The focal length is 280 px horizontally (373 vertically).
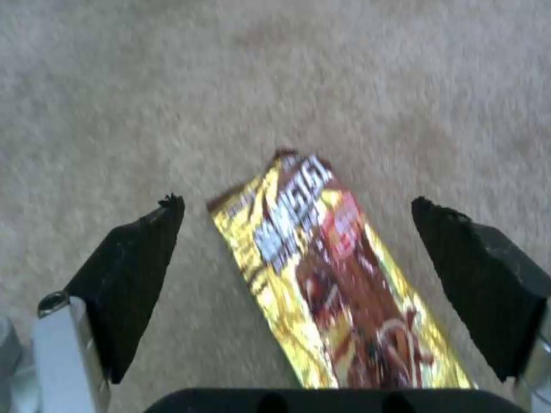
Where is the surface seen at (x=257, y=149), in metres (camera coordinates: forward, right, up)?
(0.189, -0.012, 0.030)

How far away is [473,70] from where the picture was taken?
222mm

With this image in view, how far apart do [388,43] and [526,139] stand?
11.4 centimetres

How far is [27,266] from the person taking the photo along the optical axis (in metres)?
0.156

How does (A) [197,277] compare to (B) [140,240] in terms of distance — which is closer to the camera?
(B) [140,240]

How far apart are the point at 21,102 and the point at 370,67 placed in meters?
0.268

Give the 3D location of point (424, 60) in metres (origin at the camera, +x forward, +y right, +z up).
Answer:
(0.227, 0.121, 0.092)

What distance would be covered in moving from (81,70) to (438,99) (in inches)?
11.04

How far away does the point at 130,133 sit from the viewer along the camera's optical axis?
0.641 feet

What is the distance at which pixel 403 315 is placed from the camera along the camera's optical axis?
13.6 cm

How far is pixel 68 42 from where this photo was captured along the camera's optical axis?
0.776 ft

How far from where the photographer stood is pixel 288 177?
6.66 inches

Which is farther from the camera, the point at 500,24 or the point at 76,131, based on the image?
the point at 500,24

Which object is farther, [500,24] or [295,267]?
[500,24]

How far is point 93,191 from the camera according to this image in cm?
17.6

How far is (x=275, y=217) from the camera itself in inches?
6.34

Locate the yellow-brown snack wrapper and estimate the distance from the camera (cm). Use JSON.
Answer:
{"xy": [333, 276], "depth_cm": 14.5}

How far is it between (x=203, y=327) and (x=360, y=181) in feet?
0.374
